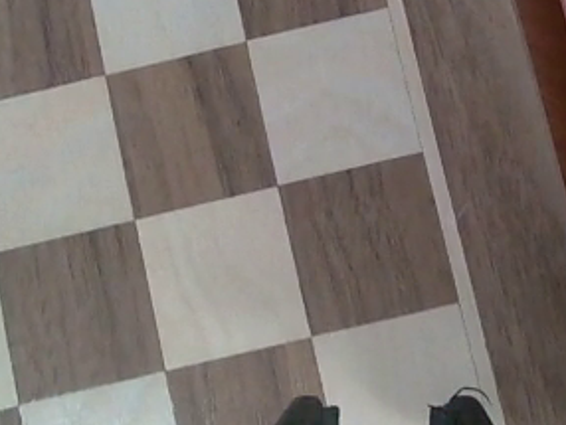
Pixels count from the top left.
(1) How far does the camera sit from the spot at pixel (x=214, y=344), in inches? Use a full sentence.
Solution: The spot at pixel (x=214, y=344) appears at a camera distance of 6.2 inches.
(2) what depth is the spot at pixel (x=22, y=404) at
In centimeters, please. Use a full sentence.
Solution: The estimated depth of the spot at pixel (x=22, y=404) from the camera is 16.2 centimeters.
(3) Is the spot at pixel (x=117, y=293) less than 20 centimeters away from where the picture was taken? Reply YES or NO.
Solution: YES
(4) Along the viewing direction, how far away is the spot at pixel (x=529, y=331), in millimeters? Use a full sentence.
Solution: The spot at pixel (x=529, y=331) sits 148 millimeters from the camera.
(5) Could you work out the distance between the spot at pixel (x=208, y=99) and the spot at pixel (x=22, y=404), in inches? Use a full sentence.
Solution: The distance separating the spot at pixel (x=208, y=99) and the spot at pixel (x=22, y=404) is roughly 2.8 inches.
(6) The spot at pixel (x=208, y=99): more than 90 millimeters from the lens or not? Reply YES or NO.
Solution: YES
